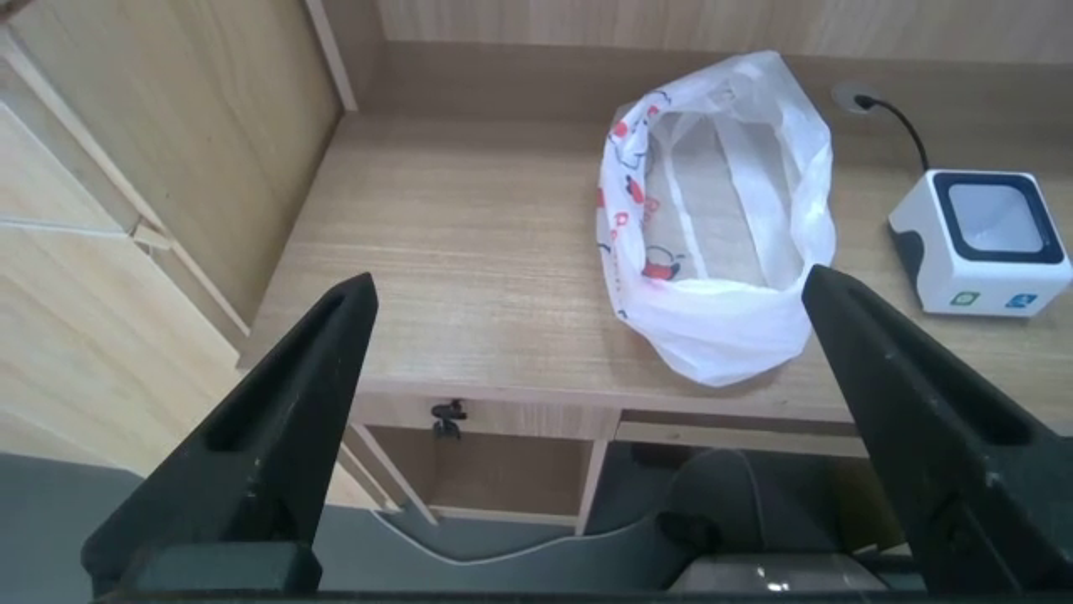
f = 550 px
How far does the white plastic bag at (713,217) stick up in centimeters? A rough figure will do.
10 cm
